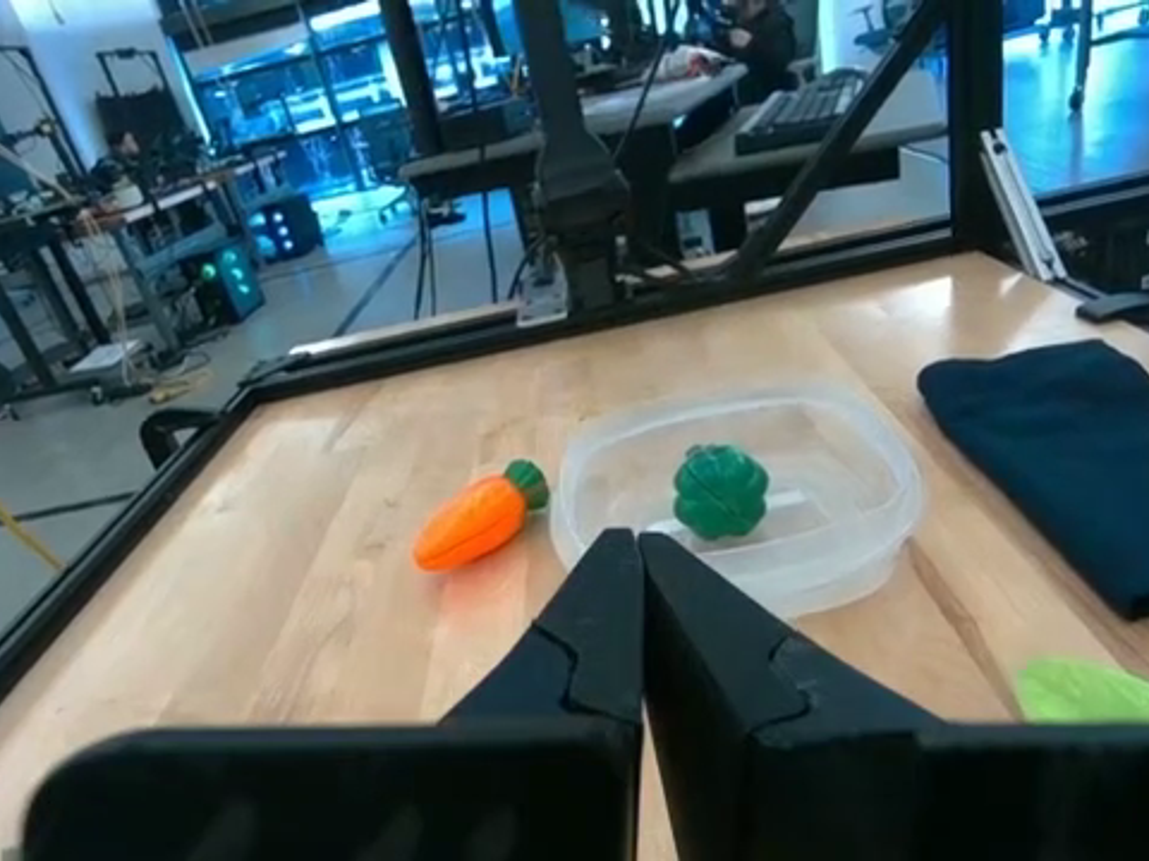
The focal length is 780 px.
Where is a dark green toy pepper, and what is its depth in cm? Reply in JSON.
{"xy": [719, 479], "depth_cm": 39.4}
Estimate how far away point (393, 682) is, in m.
0.376
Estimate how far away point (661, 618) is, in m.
0.085
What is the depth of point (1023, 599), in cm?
33.0
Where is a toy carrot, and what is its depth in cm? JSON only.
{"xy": [479, 517], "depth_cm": 44.4}
